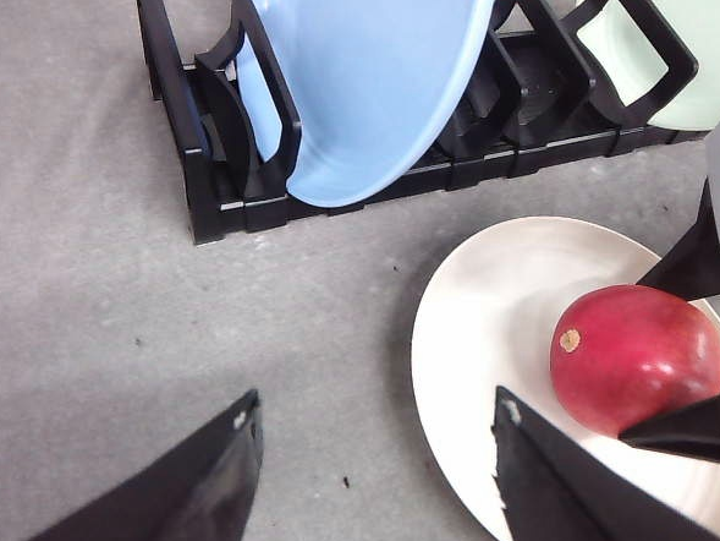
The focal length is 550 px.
Comparing the spot at pixel column 364, row 249 with the spot at pixel column 91, row 348, the nearer to the camera is the spot at pixel column 91, row 348.
The camera is separated from the spot at pixel column 301, row 208 by 33.3 cm.
The depth of the spot at pixel column 437, row 296 is 31.0 cm.
The straight-line distance between the spot at pixel column 218, row 80 and the spot at pixel column 301, row 208 is 9.5 cm.
The straight-line distance between the spot at pixel column 437, row 296 and the spot at pixel column 91, row 348 is 18.0 cm.
